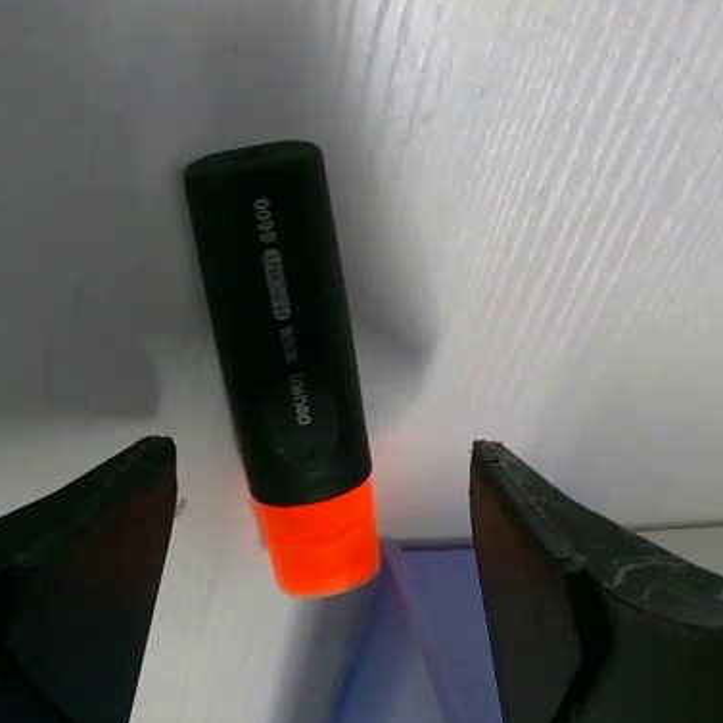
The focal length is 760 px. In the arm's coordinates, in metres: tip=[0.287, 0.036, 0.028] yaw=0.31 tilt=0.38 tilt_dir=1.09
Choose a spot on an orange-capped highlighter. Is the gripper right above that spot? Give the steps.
Orange-capped highlighter: at (259, 200)
Where the gripper would land: (315, 445)
Gap right in the image ≈ -0.006 m
Gap up in the image ≈ 0.050 m
Image right, in the arm's axes = (cos(yaw), sin(yaw)) = (cos(0.31), sin(0.31)) = (0.952, 0.305)
Image up, in the arm's axes = (-sin(yaw), cos(yaw)) = (-0.305, 0.952)
Move = gap right × image right + gap up × image up = -0.006 × (0.952, 0.305) + 0.050 × (-0.305, 0.952) = (-0.021, 0.046) m
New position = tip + move = (0.287, 0.036) + (-0.021, 0.046) = (0.266, 0.082) m
Length of the move = √((-0.021)² + 0.046²) = 0.051 m
Lined up (within 0.02 m)? 0.051 ≥ 0.02, so no
